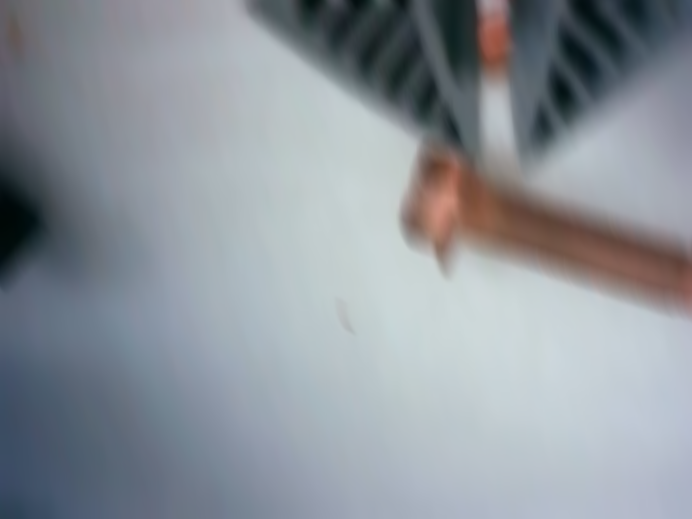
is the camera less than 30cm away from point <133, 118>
yes
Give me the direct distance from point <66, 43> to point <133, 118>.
4.3cm
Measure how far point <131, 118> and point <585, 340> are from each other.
21.7cm
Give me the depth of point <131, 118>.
21.1cm
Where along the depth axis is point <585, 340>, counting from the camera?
21.3cm
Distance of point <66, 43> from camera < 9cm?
no
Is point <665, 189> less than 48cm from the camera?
yes
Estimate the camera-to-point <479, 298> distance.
21.3cm
